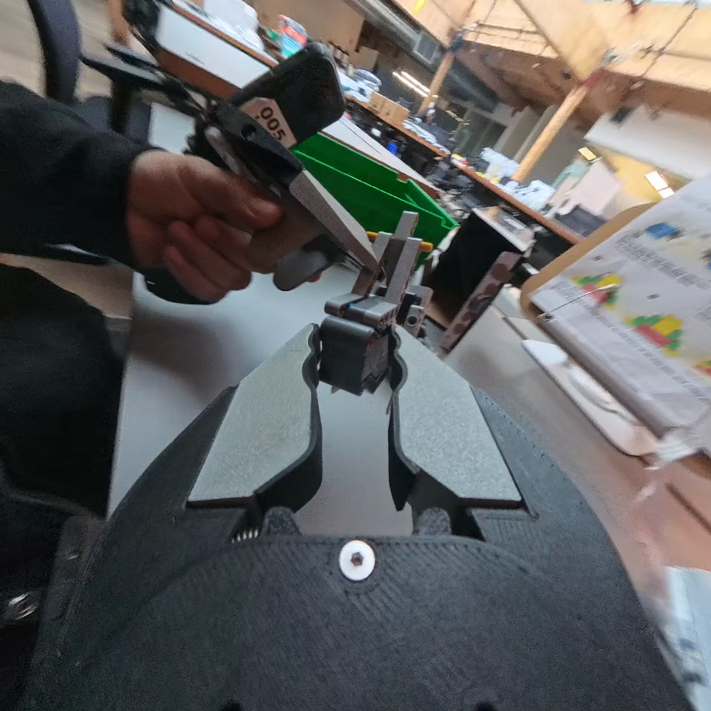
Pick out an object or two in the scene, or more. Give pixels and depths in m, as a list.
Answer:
- stand (634, 307): 0.398 m
- grey lego assembly (379, 307): 0.134 m
- green bin (369, 188): 0.409 m

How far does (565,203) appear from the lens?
356.4 centimetres

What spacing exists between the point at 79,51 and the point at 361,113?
3.188 meters

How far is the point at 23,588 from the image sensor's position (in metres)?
0.131

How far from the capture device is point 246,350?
0.811 ft

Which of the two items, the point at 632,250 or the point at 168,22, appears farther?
the point at 168,22

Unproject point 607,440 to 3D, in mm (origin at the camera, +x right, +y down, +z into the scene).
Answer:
(349, 117, 412)

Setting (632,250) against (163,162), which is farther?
(632,250)

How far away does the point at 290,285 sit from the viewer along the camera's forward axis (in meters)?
0.202

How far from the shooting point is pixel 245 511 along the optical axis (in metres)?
0.062

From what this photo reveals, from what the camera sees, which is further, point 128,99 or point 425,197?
point 128,99

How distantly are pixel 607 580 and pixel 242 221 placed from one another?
20.4 cm

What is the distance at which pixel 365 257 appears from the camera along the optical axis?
160mm

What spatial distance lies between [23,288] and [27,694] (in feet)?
0.684

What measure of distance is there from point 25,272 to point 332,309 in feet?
0.733

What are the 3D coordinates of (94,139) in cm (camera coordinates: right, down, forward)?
(-16.4, -13.5, 18.7)

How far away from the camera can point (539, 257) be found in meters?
2.342

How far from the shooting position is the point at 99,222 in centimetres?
19.2
